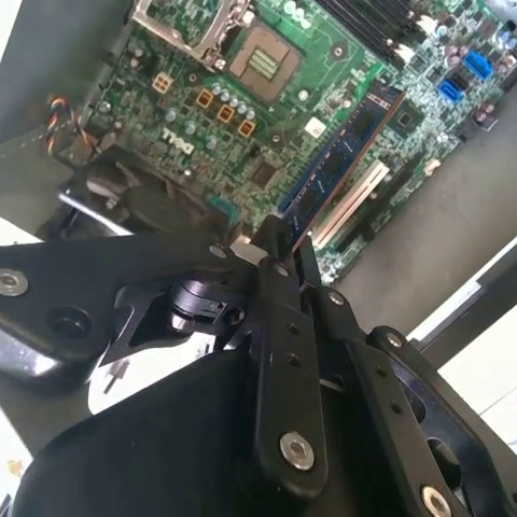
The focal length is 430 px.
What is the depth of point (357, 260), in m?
0.382
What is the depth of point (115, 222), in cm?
21.2
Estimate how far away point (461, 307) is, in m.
0.223
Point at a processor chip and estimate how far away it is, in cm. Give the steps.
Location: (265, 61)
Edges: (248, 88), (281, 38)
Size in pixels = √((281 - 248)² + (88 - 38)²) = 60 px
Actual size ≈ 4.1 cm
Distance = focal length · actual size / size in pixels = 430 · 4.1 / 60 = 29.4 cm
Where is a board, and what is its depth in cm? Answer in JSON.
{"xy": [318, 70], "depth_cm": 30.8}
